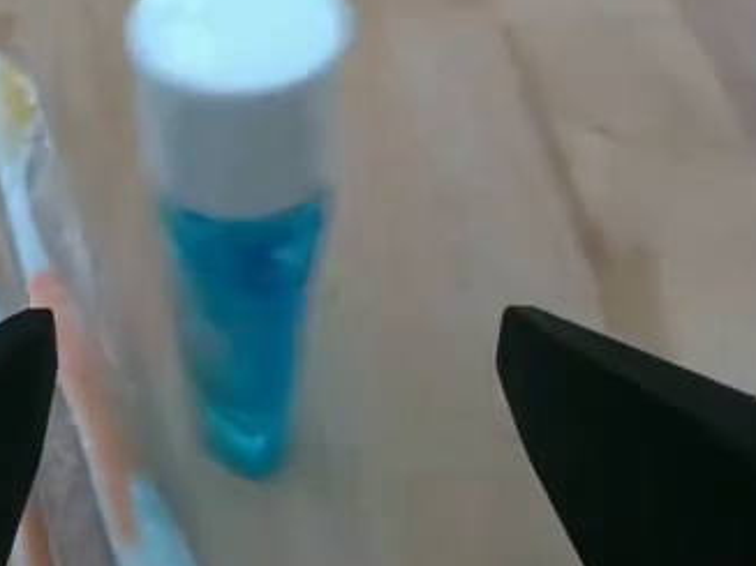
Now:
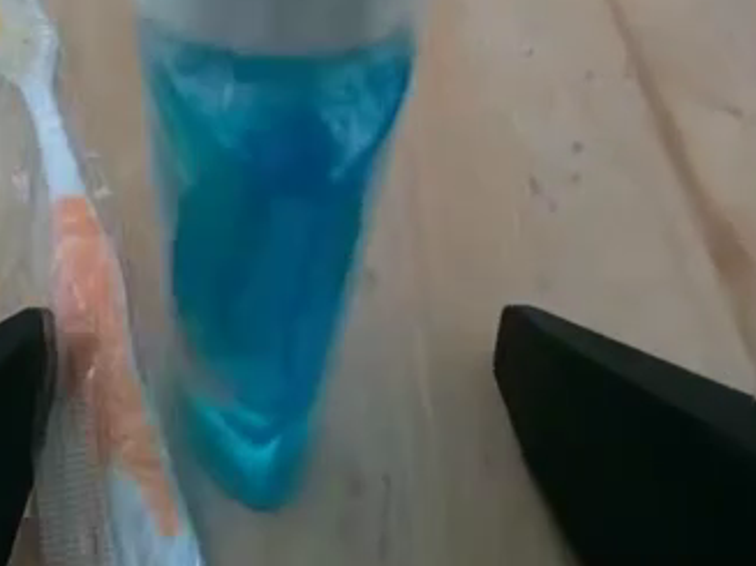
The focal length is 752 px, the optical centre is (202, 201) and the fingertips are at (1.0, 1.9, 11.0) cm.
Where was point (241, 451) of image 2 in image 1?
[238, 438]
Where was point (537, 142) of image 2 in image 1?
[449, 164]
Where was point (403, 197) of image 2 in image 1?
[349, 222]
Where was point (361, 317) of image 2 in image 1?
[326, 324]
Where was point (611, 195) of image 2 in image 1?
[509, 209]
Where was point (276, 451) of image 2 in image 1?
[264, 441]
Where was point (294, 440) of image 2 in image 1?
[277, 433]
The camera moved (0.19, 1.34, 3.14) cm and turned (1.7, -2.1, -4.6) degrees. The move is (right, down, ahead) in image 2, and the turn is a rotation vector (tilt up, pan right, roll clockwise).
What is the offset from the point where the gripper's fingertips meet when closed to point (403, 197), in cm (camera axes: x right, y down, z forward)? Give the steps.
Match in image 1: (349, 222)
Lens distortion: small
With the camera's turn undone = (349, 222) rotated by (-1.7, 2.1, 4.6) degrees = (375, 258)
Parallax in y = 258 − 197 = 61 px
Pixels from centre = 258 − 201 = 57 px
Depth = (focal length × move down − pixels from centre × move ahead) ÷ parallax = (752 × 1.34 − 57 × 3.14) ÷ 61 = (1007.68 − 178.98) ÷ 61 = 828.7 ÷ 61 = 13.6 cm
Right of the camera = (x − centre x) × depth ÷ focal length = (403 − 202) × 13.6 ÷ 752 = 3.6 cm
Down from the camera = (y − centre y) × depth ÷ focal length = (197 − 201) × 13.6 ÷ 752 = -0.1 cm
From the fingertips = (right, down, depth) − fingertips = (3.6, -0.1, 13.6) − (1.0, 1.9, 11.0) = (2.6, -2.0, 2.6) cm
Between the fingers? no
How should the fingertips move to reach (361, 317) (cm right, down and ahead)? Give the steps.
Match in image 1: (326, 324)
Lens distortion: small
With the camera's turn undone = (326, 324) rotated by (-1.7, 2.1, 4.6) degrees = (344, 359)
Parallax in y = 359 − 317 = 42 px
Pixels from centre = 359 − 201 = 158 px
Depth = (focal length × move down − pixels from centre × move ahead) ÷ parallax = (752 × 1.34 − 158 × 3.14) ÷ 42 = (1007.68 − 496.12) ÷ 42 = 511.56 ÷ 42 = 12.2 cm
Right of the camera = (x − centre x) × depth ÷ focal length = (361 − 202) × 12.2 ÷ 752 = 2.6 cm
Down from the camera = (y − centre y) × depth ÷ focal length = (317 − 201) × 12.2 ÷ 752 = 1.9 cm
From the fingertips = (right, down, depth) − fingertips = (2.6, 1.9, 12.2) − (1.0, 1.9, 11.0) = (1.6, 0.0, 1.2) cm
Between the fingers? maybe
